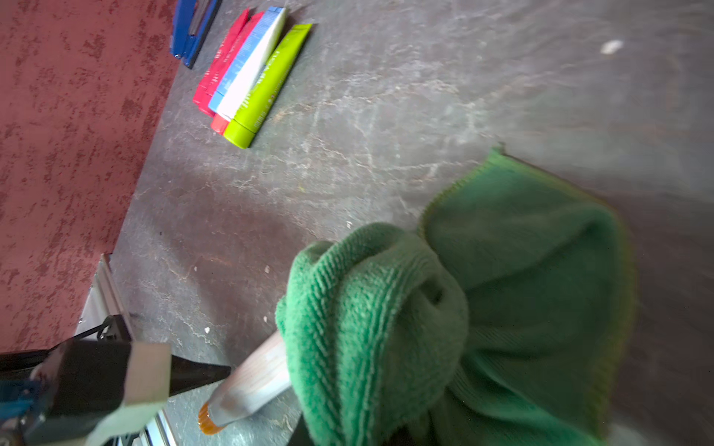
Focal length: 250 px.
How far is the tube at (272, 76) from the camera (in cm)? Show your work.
True span ~ 15.3 cm
Edges: (233, 143), (304, 24)
Span in pixels = sqrt((304 - 233)**2 + (143 - 24)**2) = 139 px
Depth = focal length * true span / span in pixels = 250 * 15.3 / 139 = 27.5 cm
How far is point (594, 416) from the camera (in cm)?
10.5
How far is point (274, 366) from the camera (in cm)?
19.5
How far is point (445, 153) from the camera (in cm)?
17.4
